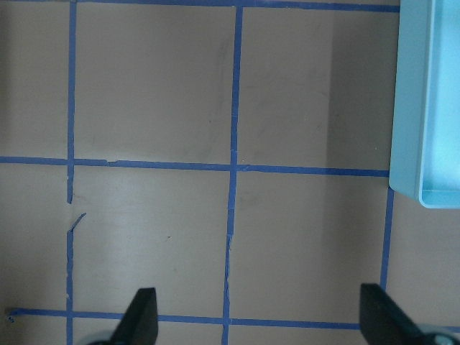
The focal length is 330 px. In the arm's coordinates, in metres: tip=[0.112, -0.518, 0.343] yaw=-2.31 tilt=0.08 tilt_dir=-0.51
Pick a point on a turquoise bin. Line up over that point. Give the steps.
Turquoise bin: at (432, 37)
Going straight down, the gripper lands at: (244, 206)
Gap right in the image ≈ 0.224 m
Gap up in the image ≈ 0.211 m
Image right, in the arm's axes = (cos(yaw), sin(yaw)) = (cos(-2.31), sin(-2.31)) = (-0.674, -0.739)
Image up, in the arm's axes = (-sin(yaw), cos(yaw)) = (0.739, -0.674)
Move = gap right × image right + gap up × image up = 0.224 × (-0.674, -0.739) + 0.211 × (0.739, -0.674) = (0.005, -0.308) m
Goal = tip + move = (0.112, -0.518) + (0.005, -0.308) = (0.117, -0.826) m
Distance to move = √(0.005² + (-0.308)²) = 0.308 m
Lined up before the move (within 0.02 m)? 0.308 ≥ 0.02, so no
